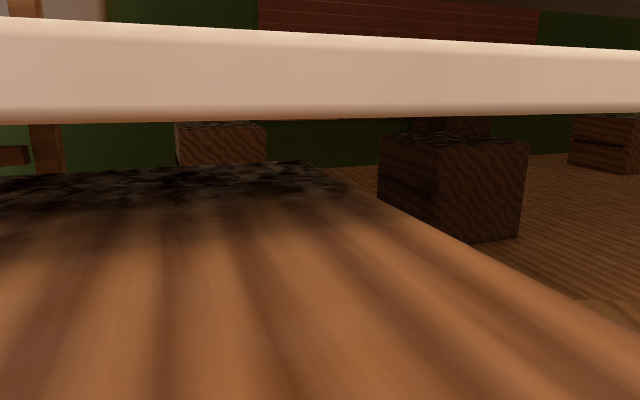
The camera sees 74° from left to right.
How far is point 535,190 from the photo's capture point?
2.40m

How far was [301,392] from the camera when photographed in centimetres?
15.0

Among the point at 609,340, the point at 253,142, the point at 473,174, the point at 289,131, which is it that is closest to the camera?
the point at 609,340

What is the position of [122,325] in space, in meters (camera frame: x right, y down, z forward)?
(-0.089, 0.057, 0.190)

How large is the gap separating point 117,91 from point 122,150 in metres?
2.77

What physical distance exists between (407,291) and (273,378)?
9.4 cm

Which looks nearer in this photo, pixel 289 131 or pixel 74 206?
pixel 74 206

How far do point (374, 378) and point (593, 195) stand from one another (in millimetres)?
2594

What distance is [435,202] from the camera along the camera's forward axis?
1.47m

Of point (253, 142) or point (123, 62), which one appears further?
point (253, 142)

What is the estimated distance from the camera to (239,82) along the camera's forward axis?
0.23m

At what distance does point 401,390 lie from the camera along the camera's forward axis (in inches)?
5.96

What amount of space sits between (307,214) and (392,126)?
3115 millimetres

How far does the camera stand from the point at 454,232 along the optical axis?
151.9 cm

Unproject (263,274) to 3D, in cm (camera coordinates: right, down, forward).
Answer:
(-3.2, 4.3, 24.3)

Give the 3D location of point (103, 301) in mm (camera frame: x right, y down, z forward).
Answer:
(-108, 51, 211)

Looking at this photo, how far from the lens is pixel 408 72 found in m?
0.27

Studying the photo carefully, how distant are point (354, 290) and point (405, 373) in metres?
0.07

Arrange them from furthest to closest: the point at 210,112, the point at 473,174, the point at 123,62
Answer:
the point at 473,174, the point at 210,112, the point at 123,62

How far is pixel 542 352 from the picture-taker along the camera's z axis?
17.4cm

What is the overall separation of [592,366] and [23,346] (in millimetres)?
229

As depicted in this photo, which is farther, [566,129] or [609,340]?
[566,129]

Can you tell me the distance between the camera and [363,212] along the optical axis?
36.3cm
